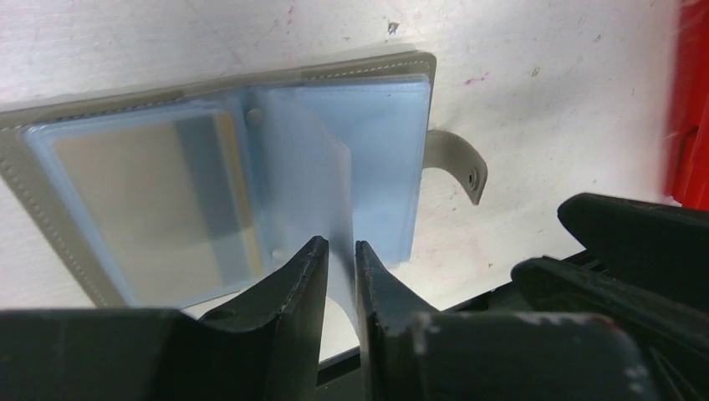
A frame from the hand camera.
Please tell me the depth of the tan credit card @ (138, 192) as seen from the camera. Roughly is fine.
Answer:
approximately 14 cm
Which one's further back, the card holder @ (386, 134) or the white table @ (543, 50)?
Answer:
the white table
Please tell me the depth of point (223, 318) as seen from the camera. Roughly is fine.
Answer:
approximately 7 cm
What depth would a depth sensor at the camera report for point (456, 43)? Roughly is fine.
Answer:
approximately 16 cm
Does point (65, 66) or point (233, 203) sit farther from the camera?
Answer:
point (233, 203)
